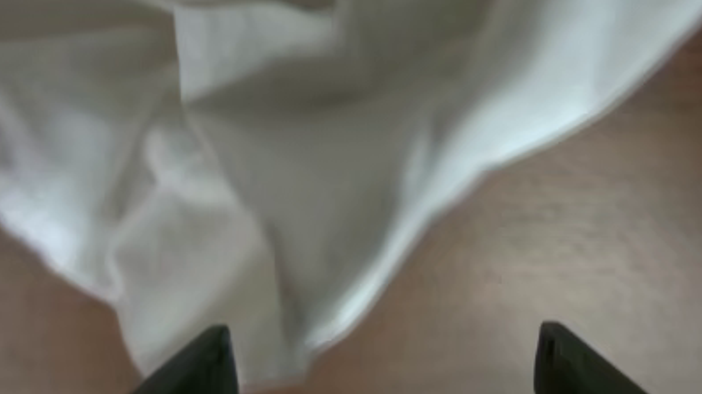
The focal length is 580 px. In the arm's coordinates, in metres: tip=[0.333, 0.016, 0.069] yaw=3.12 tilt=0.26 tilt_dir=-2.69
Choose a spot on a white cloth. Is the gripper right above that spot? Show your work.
White cloth: pixel (220, 36)
Spot straight below the gripper: (324, 173)
Gap right in the picture ~ -0.026 m
Gap up in the picture ~ 0.043 m
Picture right, in the arm's axes = (cos(yaw), sin(yaw)) = (cos(3.12), sin(3.12)) = (-1.000, 0.022)
Picture up, in the arm's axes = (-sin(yaw), cos(yaw)) = (-0.022, -1.000)
Move = gap right * picture right + gap up * picture up = -0.026 * (-1.000, 0.022) + 0.043 * (-0.022, -1.000) = (0.025, -0.044) m
Goal = tip + move = (0.333, 0.016) + (0.025, -0.044) = (0.358, -0.028) m
Length of the move = sqrt(0.025**2 + (-0.044)**2) = 0.051 m
Lined up (within 0.02 m)? 0.051 >= 0.02, so no
